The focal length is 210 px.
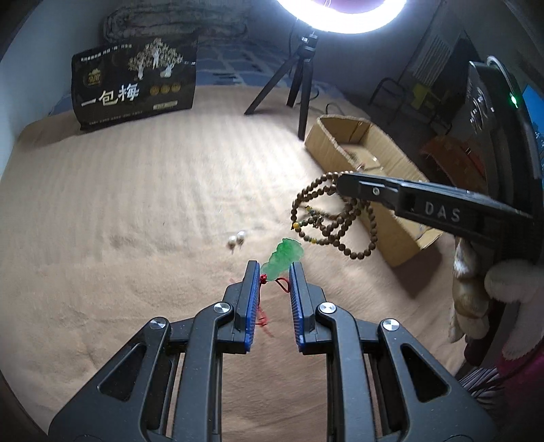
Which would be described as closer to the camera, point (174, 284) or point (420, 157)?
point (174, 284)

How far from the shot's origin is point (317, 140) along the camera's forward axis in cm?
31.6

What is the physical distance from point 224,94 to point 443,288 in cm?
59.3

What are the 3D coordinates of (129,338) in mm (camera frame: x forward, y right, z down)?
(135, -133, 115)

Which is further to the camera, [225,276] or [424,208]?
[225,276]

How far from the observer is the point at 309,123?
0.420 metres

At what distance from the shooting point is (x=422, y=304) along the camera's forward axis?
23.9 cm

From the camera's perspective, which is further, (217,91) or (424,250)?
(217,91)

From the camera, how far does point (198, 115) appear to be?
0.339 metres

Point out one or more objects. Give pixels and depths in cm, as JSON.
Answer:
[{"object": "green pendant", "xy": [285, 256], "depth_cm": 12.8}]

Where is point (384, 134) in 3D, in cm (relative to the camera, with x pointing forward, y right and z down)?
(36.7, 23.0, -16.6)

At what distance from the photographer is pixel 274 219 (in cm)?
25.5

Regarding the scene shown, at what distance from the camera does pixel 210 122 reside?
0.334 metres

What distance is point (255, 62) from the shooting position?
2.157 feet

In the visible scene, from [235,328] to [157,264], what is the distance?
15.6cm

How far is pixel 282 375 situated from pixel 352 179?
188mm

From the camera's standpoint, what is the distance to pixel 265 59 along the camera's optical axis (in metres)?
0.722

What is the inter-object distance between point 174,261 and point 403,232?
263 millimetres
